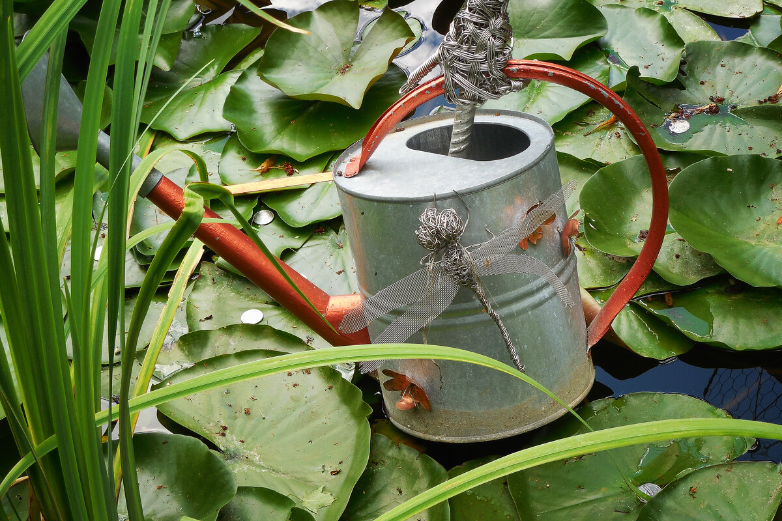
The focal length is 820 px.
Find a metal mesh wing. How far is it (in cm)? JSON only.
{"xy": [524, 224], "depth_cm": 71.0}
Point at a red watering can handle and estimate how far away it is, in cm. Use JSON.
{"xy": [608, 104], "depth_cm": 69.2}
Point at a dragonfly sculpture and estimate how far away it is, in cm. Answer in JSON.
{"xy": [457, 275], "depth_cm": 68.9}
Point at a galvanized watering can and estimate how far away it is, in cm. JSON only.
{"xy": [395, 253], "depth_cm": 72.6}
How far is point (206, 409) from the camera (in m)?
0.865
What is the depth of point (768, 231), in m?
0.914
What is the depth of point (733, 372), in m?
0.843
